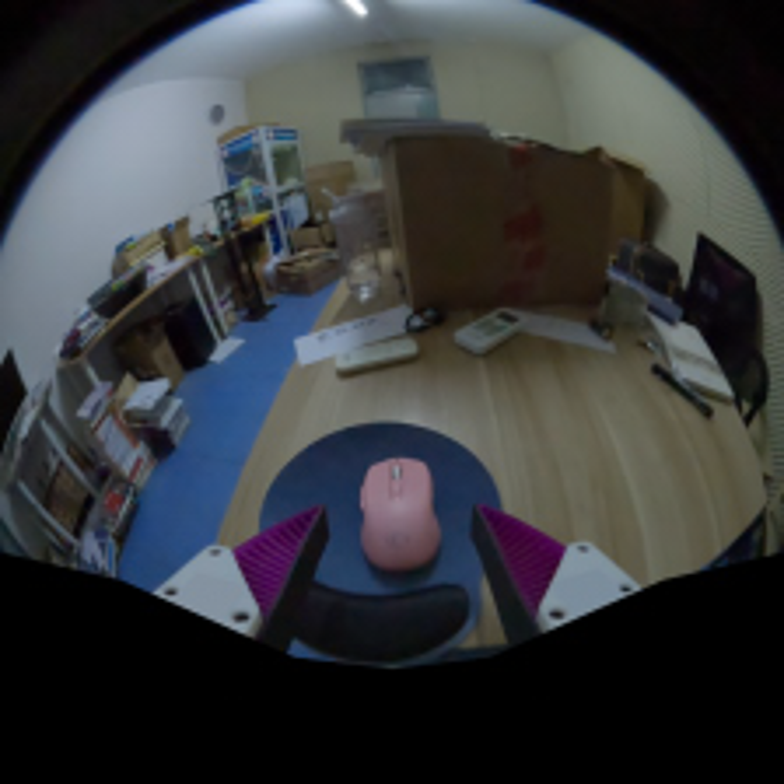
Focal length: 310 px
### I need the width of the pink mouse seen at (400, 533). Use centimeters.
Around 5.2 centimeters across.

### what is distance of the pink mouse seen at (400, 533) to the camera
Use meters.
Maybe 0.212 meters.

